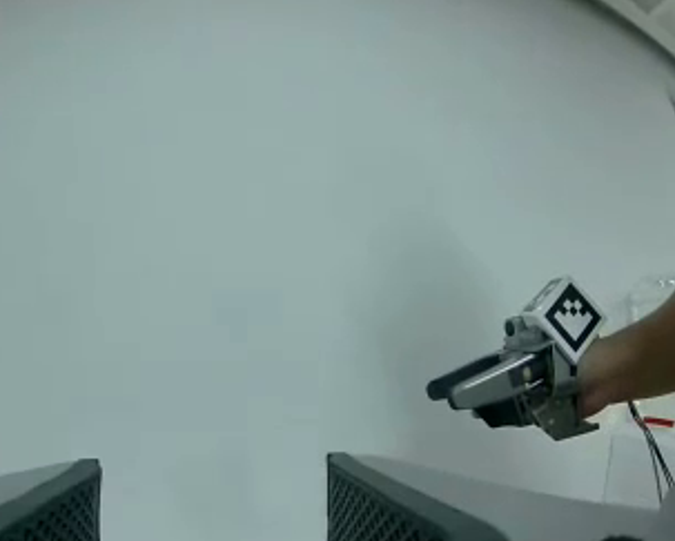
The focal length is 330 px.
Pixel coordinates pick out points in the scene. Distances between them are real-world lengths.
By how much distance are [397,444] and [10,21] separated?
1.68m

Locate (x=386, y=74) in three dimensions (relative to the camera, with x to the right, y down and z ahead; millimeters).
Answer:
(169, -563, 958)

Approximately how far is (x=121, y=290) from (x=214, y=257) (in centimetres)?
22.1

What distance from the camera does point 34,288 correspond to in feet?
1.76

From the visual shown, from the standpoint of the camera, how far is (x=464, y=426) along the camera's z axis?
2.749ft

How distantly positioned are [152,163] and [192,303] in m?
0.35

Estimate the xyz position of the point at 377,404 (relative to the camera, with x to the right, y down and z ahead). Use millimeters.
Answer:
(102, 301, 767)

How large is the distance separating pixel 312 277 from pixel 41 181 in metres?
0.70

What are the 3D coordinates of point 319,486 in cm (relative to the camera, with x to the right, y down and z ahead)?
(-1.2, 48.0, 68.8)

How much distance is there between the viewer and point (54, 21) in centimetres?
65.0

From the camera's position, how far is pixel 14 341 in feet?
1.64

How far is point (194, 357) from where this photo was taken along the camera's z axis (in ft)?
2.12

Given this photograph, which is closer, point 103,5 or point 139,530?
point 139,530

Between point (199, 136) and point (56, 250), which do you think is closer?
point (56, 250)

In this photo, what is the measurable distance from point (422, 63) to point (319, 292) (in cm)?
79.9

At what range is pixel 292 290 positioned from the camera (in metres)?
0.74

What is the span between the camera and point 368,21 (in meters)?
0.99

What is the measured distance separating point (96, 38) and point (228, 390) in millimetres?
1029

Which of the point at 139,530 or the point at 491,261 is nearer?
the point at 139,530

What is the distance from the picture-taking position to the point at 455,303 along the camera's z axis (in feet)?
2.90

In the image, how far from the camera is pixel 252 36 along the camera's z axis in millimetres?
842
